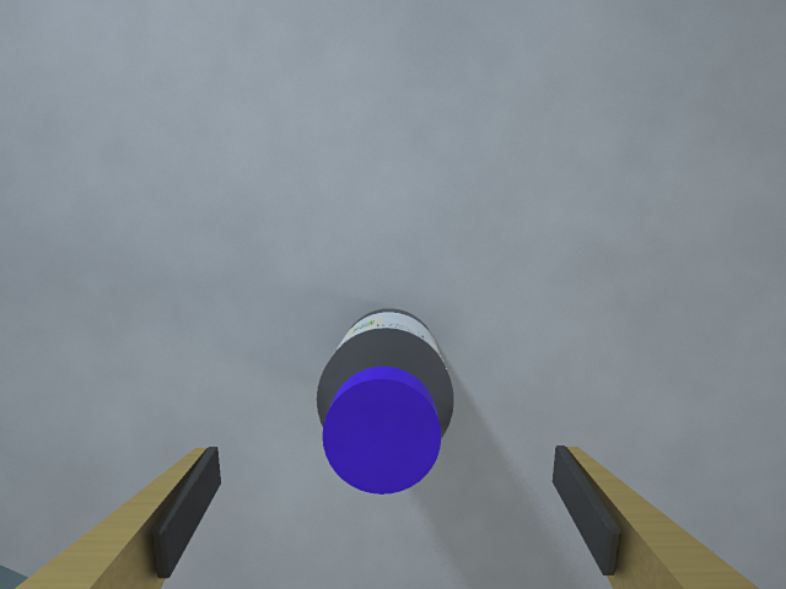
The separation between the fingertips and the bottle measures 0.7 in.
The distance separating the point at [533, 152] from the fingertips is 6.2 in.
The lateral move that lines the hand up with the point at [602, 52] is 3.7 in right.
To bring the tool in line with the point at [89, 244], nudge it left.
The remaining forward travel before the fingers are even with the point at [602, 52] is 5.1 in.
